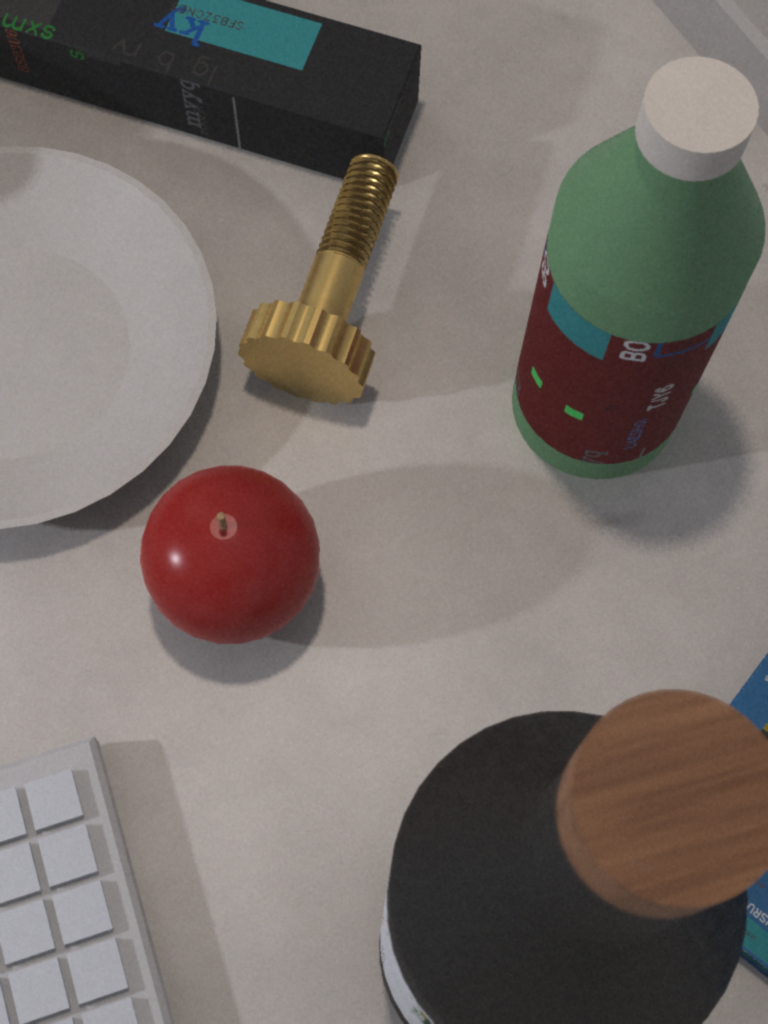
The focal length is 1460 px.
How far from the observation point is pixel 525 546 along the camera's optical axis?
533 millimetres

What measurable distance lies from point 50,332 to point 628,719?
0.399 m

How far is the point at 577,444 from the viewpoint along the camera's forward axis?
0.517 meters

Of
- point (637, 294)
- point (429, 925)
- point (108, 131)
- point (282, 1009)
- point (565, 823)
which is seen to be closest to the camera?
point (565, 823)

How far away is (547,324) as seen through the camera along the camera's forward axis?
46.8cm

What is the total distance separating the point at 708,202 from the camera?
1.308ft

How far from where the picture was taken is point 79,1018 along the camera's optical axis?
46.1cm

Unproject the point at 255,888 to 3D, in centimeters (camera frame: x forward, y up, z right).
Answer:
(48.9, -12.6, -4.3)

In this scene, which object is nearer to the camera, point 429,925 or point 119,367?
point 429,925

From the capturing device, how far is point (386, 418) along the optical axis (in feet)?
1.805

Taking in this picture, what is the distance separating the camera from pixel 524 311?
0.567 metres

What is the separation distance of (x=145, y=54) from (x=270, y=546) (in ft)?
0.700

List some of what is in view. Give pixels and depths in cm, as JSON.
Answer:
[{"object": "bottle", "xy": [641, 274], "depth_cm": 41.5}]

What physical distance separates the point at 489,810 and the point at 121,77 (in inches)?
15.38

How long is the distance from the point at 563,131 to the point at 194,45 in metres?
0.152

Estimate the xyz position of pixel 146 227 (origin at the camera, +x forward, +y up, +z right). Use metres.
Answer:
(0.557, 0.109, -0.091)

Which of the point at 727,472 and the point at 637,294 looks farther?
the point at 727,472

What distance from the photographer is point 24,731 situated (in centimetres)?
50.6
